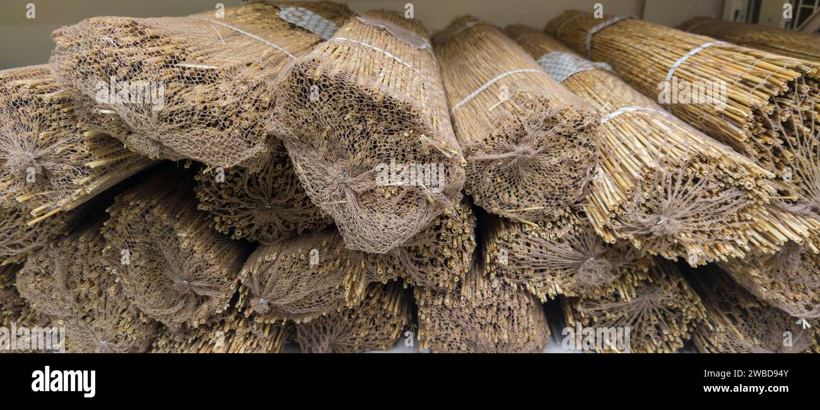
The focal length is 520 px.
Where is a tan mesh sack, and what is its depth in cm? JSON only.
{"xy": [371, 131], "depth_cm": 61.3}
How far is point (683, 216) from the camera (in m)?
0.68
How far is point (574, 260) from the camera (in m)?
0.75
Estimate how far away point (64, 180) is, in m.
0.67
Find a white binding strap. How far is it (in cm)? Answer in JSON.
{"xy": [251, 36], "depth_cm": 83.7}
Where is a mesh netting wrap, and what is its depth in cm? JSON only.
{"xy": [666, 173], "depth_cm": 67.9}
